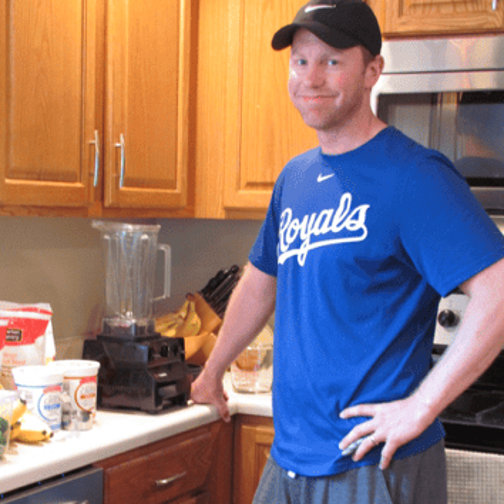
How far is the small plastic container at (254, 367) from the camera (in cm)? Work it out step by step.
Opposite edges: (253, 341), (253, 393)
Real size: about 13.7 cm
Size in pixels = 393 - 341 = 52 px
Focal length: about 990 px
Distance = focal length * real size / size in pixels = 990 * 13.7 / 52 = 260.8 cm
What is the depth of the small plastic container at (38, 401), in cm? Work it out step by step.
Opposite edges: (48, 366), (49, 427)
Real size: about 12.7 cm
Size in pixels = sqrt((49 - 48)^2 + (427 - 366)^2) = 61 px
Distance = focal length * real size / size in pixels = 990 * 12.7 / 61 = 206.1 cm
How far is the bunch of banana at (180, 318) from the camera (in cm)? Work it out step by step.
Opposite edges: (155, 321), (200, 321)
Real size: about 12.7 cm
Size in pixels = 200 - 155 = 45 px
Distance = focal length * real size / size in pixels = 990 * 12.7 / 45 = 279.4 cm
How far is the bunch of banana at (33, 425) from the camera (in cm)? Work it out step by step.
Opposite edges: (22, 402), (23, 443)
Real size: about 7.9 cm
Size in pixels = sqrt((23 - 22)^2 + (443 - 402)^2) = 41 px
Distance = focal length * real size / size in pixels = 990 * 7.9 / 41 = 190.8 cm
